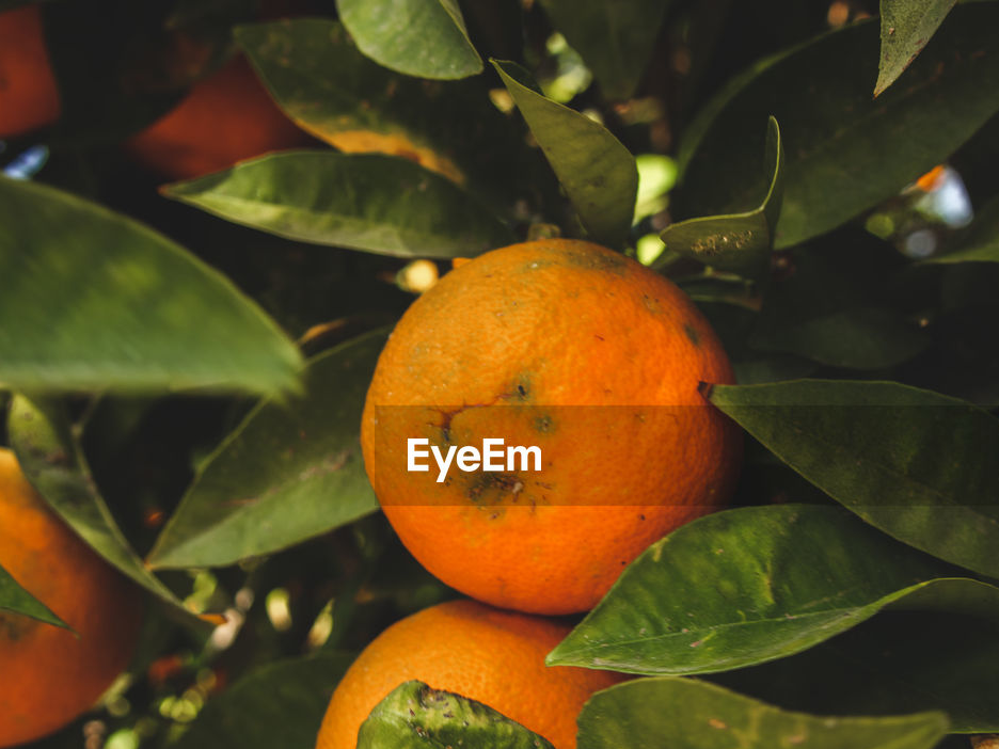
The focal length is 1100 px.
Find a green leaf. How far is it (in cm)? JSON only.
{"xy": [756, 592], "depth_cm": 20.8}
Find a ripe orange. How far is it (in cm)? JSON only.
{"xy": [560, 400], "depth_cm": 21.0}
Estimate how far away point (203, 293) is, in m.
0.13
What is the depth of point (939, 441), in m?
0.22
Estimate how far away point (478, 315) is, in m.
0.22
